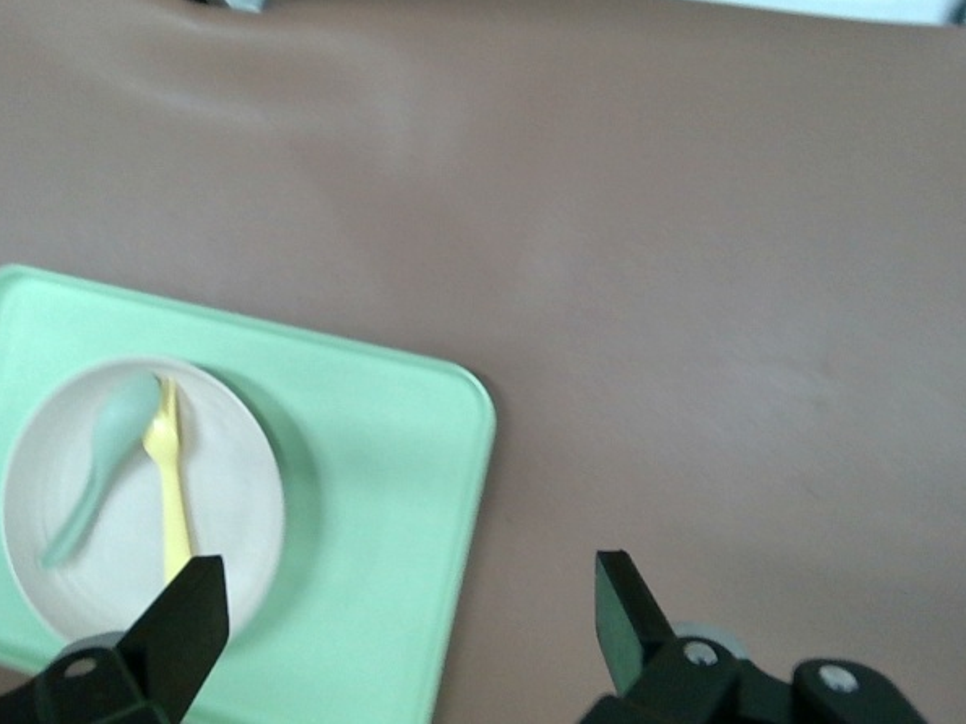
| lateral correction for the plate at (239, 479) | Left. |
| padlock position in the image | Not found. |
